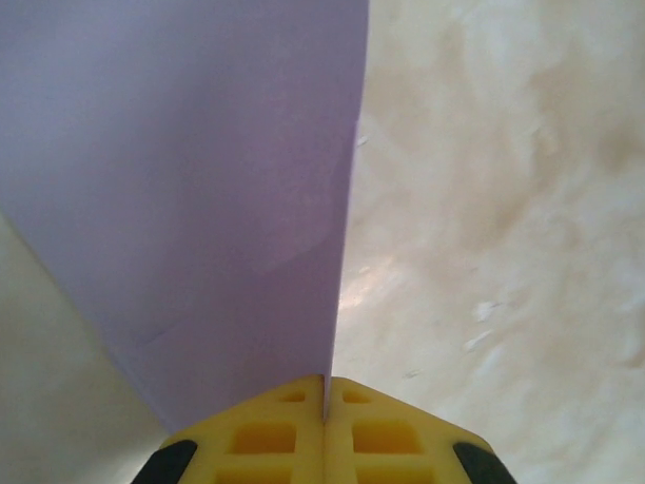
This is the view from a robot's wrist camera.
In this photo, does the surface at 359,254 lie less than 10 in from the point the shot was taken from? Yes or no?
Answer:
yes
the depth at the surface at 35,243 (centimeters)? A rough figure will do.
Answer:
8
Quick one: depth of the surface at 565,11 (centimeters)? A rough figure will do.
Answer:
14
